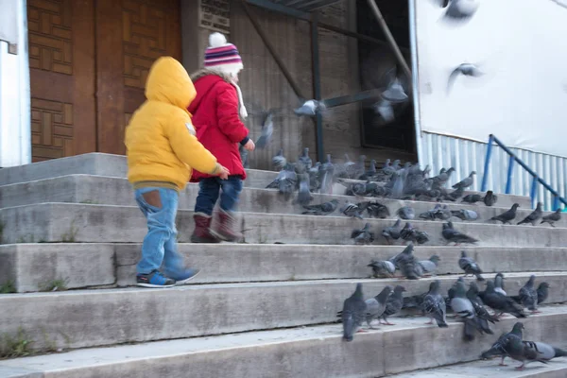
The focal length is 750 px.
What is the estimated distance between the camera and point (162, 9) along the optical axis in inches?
452

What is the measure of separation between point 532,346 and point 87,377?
352 cm

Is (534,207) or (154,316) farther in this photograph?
(534,207)

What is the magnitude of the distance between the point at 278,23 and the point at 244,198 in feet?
22.2

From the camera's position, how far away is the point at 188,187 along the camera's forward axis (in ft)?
22.0

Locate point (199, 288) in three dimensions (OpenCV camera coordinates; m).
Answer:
(-0.54, 0.64, 4.80)

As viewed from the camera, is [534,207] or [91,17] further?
[534,207]

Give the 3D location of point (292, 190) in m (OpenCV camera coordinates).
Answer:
(0.09, 0.01, 7.51)

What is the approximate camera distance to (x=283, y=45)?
13273mm

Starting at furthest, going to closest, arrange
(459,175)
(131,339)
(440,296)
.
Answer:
1. (459,175)
2. (440,296)
3. (131,339)

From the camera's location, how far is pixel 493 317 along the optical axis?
625 centimetres

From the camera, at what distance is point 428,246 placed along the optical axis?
8.02m

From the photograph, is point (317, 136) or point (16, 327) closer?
point (16, 327)

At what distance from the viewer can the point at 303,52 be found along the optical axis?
1370 cm

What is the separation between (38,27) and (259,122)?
13.1 feet

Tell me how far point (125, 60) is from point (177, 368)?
7.69 meters

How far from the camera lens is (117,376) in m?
3.68

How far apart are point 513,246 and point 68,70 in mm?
6361

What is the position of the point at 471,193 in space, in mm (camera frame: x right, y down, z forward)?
(2756, 62, 10953)

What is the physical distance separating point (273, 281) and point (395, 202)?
132 inches

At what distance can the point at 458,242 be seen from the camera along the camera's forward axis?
8.01m

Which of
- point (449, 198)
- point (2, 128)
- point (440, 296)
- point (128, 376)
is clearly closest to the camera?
point (128, 376)

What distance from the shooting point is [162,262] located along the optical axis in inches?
196
